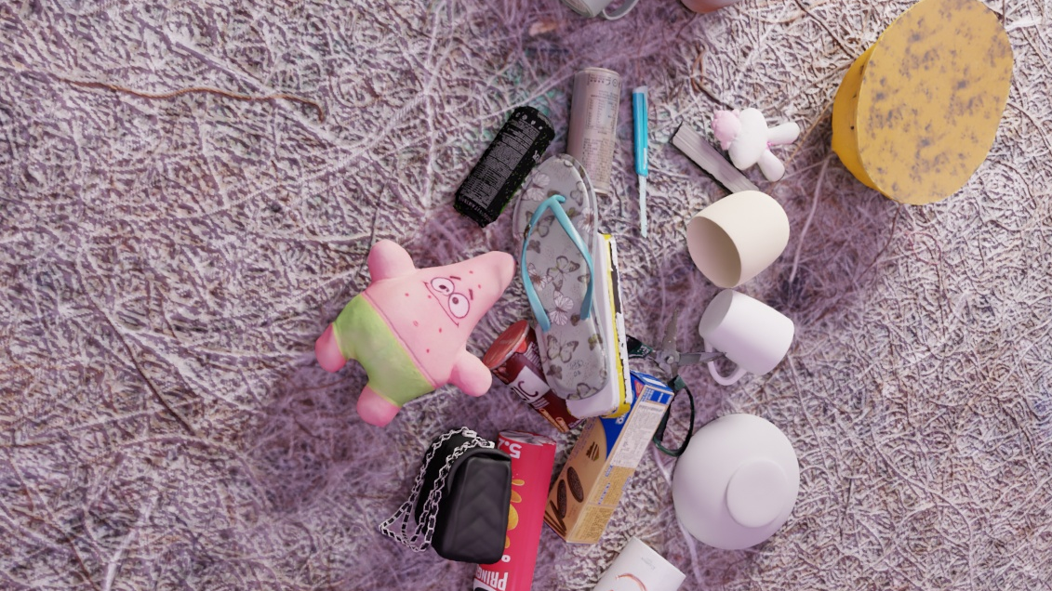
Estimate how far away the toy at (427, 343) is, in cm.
90.0
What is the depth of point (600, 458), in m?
0.96
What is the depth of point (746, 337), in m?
1.00
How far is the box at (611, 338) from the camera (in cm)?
94.3
